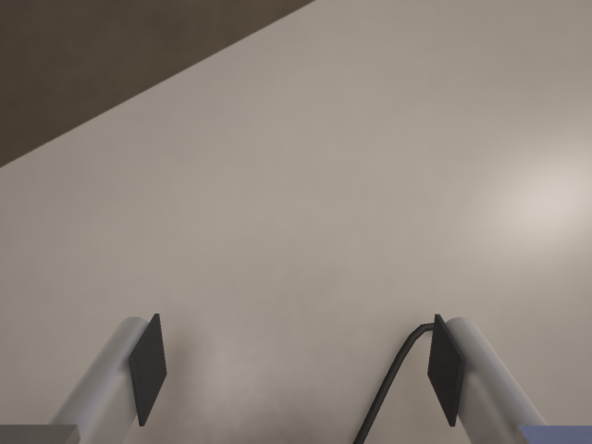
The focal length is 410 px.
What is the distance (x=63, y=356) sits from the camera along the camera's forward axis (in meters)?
0.160

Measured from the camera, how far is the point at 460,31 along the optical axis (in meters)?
0.242

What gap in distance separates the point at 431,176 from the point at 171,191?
0.414 feet

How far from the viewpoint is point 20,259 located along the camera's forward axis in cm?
17.3

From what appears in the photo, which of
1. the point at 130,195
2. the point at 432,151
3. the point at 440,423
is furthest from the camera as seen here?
the point at 432,151

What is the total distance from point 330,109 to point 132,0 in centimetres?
27.8

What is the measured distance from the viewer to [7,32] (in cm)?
33.0

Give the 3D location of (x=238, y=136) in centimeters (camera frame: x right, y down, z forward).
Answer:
(-2.9, -4.3, 20.3)

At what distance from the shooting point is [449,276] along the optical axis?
0.185 m

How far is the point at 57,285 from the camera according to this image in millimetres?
170

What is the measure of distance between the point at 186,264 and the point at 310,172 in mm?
72

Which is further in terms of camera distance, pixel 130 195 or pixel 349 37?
pixel 349 37

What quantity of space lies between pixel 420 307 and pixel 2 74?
0.390 meters

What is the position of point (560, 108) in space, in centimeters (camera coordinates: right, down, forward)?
(14.6, -6.3, 22.7)

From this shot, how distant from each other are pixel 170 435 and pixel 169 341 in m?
0.034

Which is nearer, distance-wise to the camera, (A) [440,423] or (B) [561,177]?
(A) [440,423]

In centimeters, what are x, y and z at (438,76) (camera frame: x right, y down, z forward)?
(8.0, -8.1, 22.8)

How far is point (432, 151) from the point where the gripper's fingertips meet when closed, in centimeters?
13.1

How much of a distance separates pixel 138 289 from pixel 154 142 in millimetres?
72

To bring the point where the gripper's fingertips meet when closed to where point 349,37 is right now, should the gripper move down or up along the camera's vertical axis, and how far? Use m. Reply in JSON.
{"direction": "up", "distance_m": 0.143}

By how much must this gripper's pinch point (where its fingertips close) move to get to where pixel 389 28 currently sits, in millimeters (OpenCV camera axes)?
(54, -151, 112)

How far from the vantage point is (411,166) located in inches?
8.08

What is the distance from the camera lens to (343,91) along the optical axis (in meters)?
0.219

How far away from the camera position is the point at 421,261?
0.187m

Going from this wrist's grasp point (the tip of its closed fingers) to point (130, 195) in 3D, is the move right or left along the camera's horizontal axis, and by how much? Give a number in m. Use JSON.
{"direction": "left", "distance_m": 0.076}

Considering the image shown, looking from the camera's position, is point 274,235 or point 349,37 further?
point 349,37

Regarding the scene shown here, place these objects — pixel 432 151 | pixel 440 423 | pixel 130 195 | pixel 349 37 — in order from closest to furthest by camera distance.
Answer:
pixel 440 423 < pixel 130 195 < pixel 432 151 < pixel 349 37
